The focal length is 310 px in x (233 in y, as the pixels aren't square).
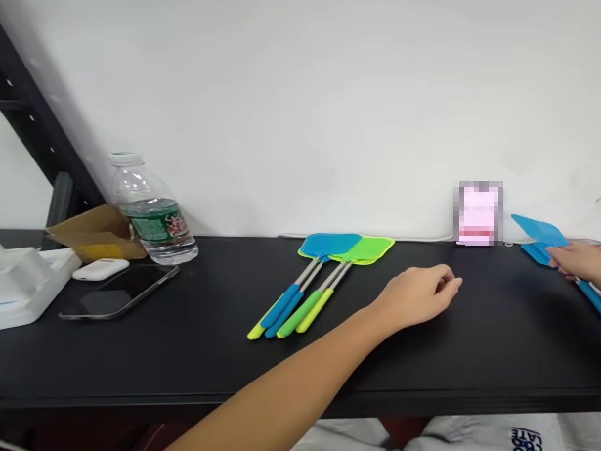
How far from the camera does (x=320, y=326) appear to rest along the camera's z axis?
0.41m

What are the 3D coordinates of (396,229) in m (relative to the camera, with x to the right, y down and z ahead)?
(0.180, 0.008, 0.596)

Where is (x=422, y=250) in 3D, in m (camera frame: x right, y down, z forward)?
(0.228, 0.063, 0.569)

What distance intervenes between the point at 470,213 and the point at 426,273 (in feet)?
0.80

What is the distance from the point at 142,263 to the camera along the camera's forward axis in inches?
25.56

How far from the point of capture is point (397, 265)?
53.9 centimetres

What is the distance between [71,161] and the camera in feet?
2.29

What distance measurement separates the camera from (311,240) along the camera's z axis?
634 millimetres

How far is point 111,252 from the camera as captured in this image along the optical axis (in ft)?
2.12

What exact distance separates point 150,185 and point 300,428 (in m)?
0.47

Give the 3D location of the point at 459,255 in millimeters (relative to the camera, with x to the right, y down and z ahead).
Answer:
(291, 75, 537)

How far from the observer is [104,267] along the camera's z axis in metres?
0.62

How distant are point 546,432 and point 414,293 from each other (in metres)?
0.33

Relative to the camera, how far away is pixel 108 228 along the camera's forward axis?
2.218ft

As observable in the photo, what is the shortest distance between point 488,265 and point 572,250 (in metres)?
0.16

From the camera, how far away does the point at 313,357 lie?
0.949 feet
